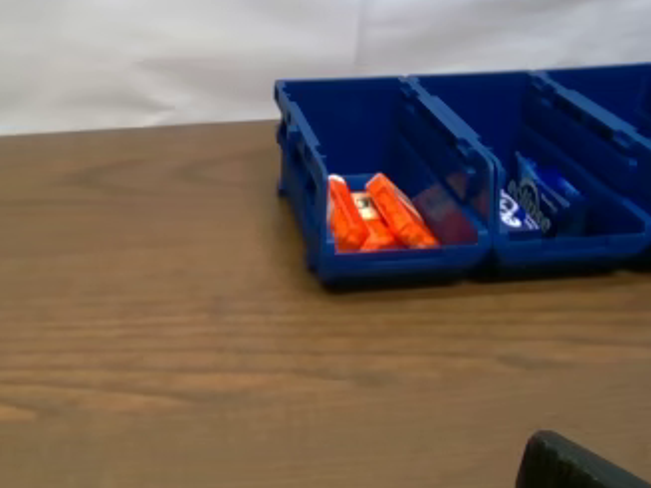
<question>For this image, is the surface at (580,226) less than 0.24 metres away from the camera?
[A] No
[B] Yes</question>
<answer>[A]</answer>
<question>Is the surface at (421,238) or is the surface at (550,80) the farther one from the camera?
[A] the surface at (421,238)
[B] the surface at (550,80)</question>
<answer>[B]</answer>
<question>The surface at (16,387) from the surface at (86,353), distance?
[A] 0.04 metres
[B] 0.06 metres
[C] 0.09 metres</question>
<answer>[A]</answer>
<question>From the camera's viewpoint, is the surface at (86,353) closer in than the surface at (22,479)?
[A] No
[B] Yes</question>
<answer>[A]</answer>
